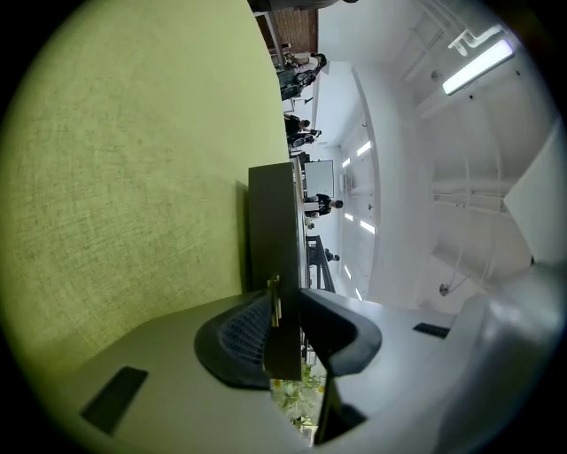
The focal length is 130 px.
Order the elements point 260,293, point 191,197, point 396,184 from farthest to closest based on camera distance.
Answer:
1. point 396,184
2. point 260,293
3. point 191,197

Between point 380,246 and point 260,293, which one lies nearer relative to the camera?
point 260,293

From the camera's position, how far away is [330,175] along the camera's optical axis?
132.62 inches

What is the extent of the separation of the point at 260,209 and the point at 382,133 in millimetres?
2807

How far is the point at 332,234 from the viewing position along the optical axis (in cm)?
470.8

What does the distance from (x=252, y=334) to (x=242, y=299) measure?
0.079 feet

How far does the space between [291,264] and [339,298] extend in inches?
1.73

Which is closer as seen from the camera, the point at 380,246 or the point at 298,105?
the point at 380,246

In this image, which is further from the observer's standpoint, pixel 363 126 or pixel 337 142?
pixel 337 142

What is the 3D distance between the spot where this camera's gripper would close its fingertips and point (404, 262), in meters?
3.081

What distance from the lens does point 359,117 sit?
3065 millimetres

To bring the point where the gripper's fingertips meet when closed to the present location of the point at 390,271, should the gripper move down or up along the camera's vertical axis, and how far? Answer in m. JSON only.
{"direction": "down", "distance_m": 0.847}

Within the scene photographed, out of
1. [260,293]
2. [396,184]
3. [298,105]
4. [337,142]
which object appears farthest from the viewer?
[337,142]

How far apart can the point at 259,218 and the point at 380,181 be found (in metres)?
2.513

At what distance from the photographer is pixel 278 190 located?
0.360 feet

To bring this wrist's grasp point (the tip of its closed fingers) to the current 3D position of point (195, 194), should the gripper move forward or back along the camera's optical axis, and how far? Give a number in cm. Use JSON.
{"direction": "back", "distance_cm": 5.0}

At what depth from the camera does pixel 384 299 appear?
2.229 m

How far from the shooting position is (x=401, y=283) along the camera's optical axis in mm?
2088

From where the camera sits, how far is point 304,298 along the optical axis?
92mm

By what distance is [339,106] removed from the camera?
275.9cm

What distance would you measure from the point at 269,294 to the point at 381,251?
270.9 centimetres

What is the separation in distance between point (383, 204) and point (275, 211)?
2.517 meters

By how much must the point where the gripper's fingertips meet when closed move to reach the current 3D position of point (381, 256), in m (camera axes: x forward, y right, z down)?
(1.999, 1.786, 0.524)

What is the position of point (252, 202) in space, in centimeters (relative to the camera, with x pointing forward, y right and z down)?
(11.1, -2.7, -1.9)

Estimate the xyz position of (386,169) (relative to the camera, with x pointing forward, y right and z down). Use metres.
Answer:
(1.822, 1.725, -0.933)

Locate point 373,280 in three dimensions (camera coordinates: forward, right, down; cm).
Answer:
(222.6, 175.6, 108.5)

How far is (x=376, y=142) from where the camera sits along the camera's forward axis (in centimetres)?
176.2
